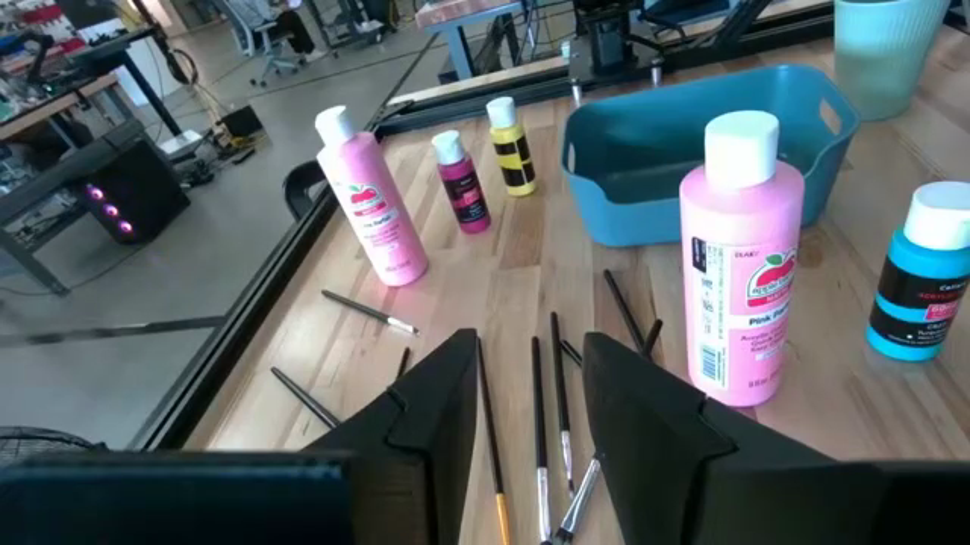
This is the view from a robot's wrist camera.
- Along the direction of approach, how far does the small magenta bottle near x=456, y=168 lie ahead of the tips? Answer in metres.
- 0.362 metres
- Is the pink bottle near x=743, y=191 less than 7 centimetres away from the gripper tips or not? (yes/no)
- no
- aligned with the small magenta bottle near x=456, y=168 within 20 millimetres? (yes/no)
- no
